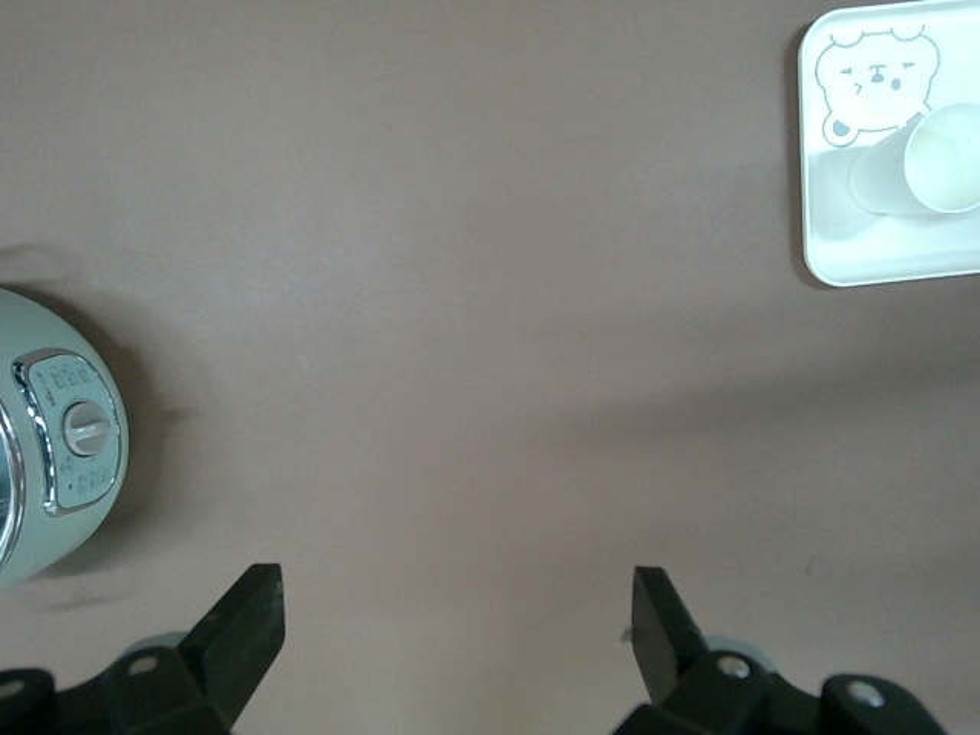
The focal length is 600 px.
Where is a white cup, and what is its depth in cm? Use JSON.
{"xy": [924, 169], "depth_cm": 46.4}
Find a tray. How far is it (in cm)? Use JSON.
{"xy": [882, 65], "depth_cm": 48.9}
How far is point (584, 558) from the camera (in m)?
0.54
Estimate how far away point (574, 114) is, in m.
0.49
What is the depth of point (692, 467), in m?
0.53
